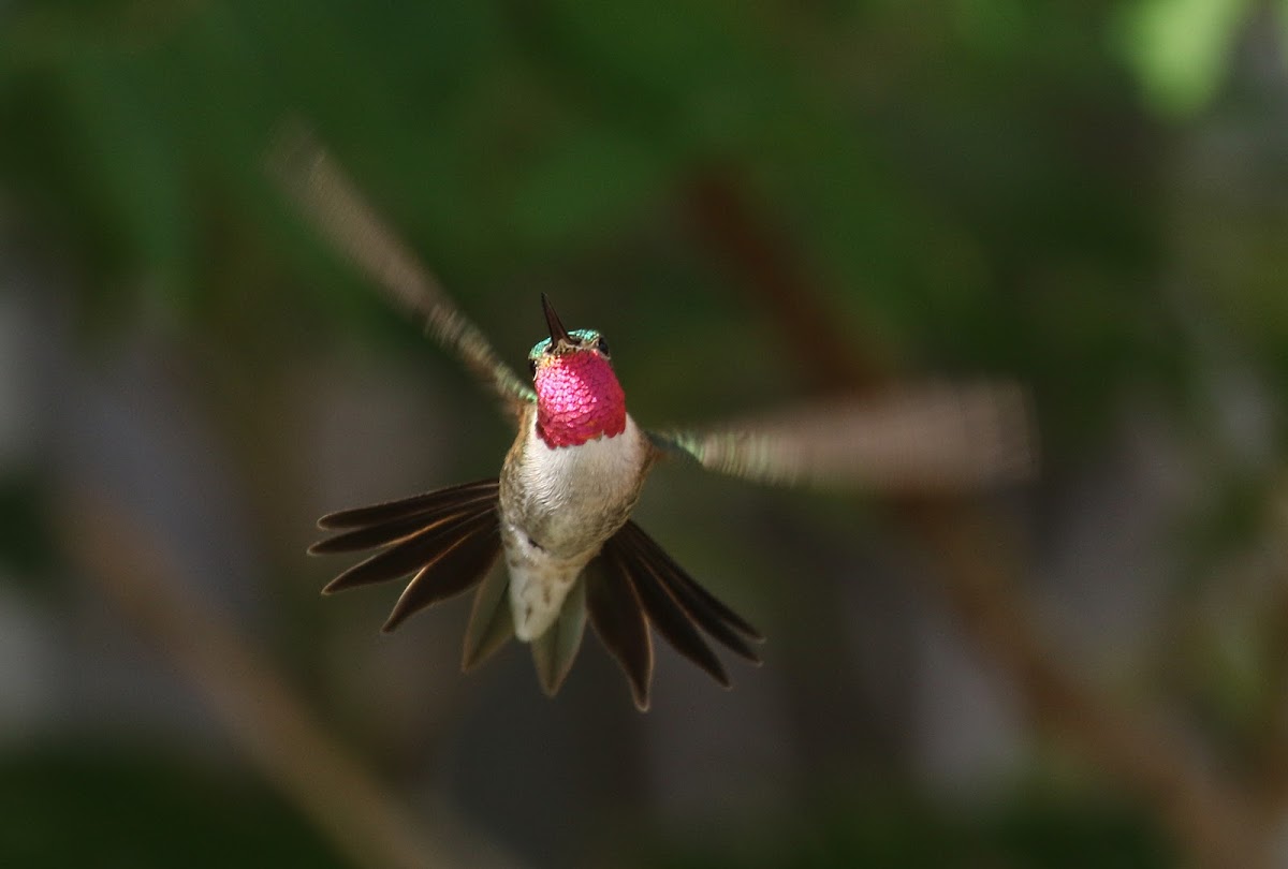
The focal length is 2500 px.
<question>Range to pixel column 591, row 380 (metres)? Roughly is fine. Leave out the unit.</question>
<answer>0.31</answer>
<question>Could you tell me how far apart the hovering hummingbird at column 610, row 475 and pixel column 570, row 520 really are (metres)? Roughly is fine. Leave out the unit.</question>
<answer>0.01</answer>
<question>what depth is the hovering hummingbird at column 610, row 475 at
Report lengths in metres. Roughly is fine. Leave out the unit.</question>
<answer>0.31</answer>
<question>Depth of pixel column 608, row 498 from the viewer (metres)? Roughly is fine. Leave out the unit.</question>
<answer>0.31</answer>
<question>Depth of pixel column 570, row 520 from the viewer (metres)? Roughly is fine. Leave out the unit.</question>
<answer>0.31</answer>
